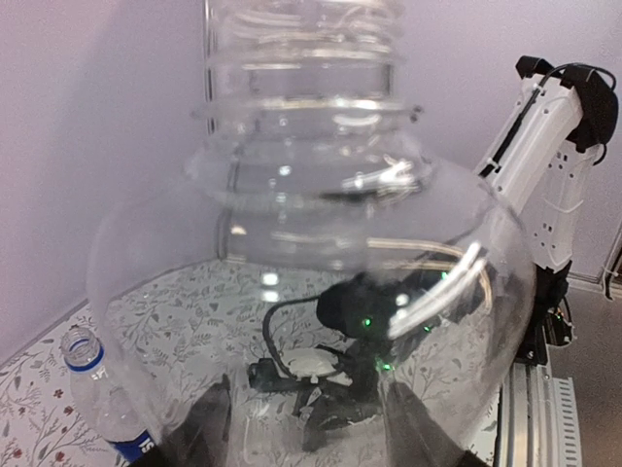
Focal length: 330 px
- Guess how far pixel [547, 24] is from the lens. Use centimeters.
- 43 cm
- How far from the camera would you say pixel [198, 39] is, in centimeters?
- 69 cm
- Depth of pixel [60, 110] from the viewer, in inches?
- 17 in
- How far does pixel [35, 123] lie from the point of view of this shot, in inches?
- 16 in
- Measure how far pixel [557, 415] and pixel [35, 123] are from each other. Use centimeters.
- 91 cm
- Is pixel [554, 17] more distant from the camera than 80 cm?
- No
